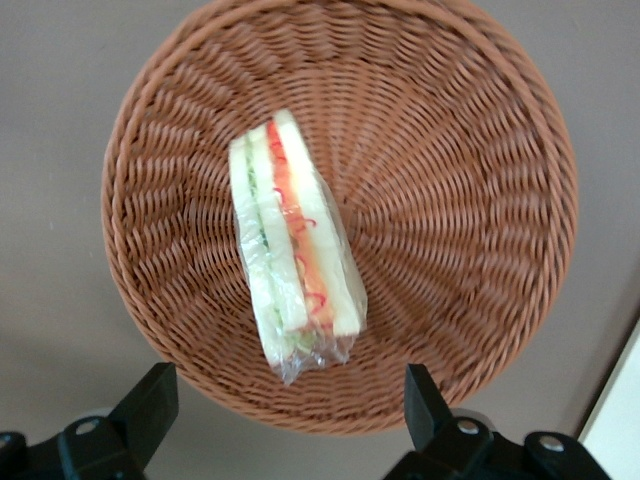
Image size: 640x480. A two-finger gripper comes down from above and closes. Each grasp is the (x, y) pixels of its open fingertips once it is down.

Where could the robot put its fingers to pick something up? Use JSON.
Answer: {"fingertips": [[235, 287], [358, 243]]}

